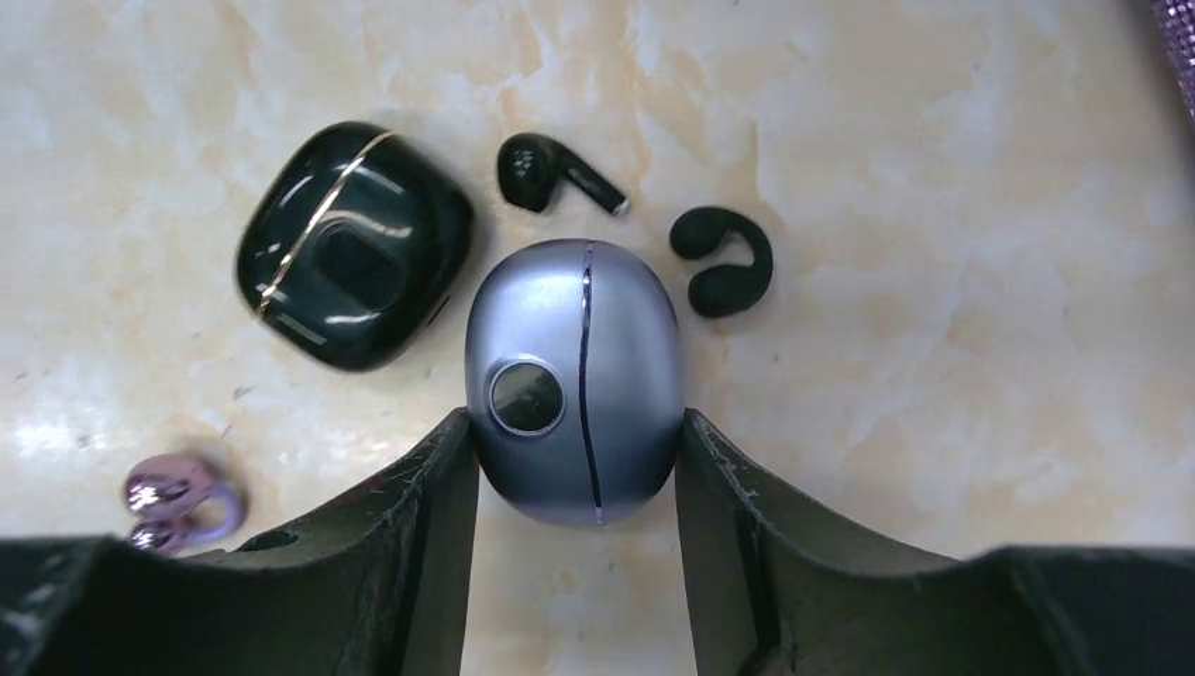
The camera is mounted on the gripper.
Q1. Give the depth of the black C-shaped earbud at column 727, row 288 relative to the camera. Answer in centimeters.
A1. Looks like 14.1 cm.

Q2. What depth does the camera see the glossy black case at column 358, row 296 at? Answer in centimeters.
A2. 13.1 cm, roughly.

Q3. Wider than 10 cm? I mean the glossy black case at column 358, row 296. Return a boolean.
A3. false

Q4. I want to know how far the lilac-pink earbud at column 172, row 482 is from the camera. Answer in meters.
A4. Approximately 0.150 m.

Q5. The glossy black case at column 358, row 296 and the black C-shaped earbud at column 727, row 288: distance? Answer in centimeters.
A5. Around 8.2 cm.

